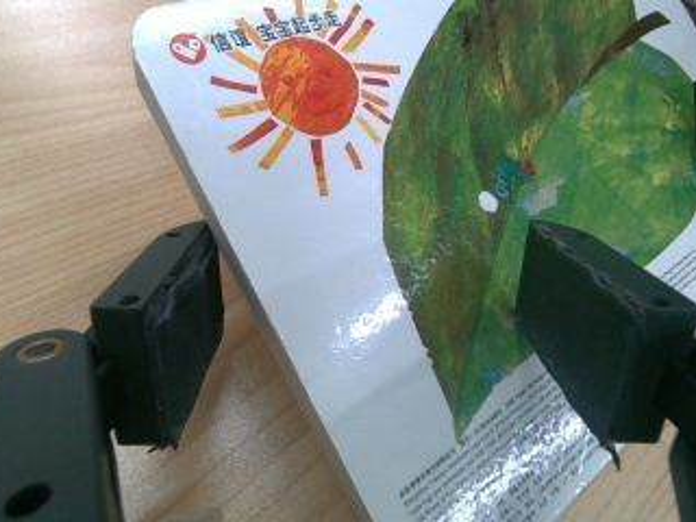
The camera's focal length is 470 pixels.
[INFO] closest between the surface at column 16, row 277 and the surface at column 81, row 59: The surface at column 16, row 277.
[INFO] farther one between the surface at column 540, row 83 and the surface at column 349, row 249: The surface at column 540, row 83.
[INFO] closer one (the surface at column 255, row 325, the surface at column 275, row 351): The surface at column 275, row 351.
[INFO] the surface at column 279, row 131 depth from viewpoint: 85 millimeters.
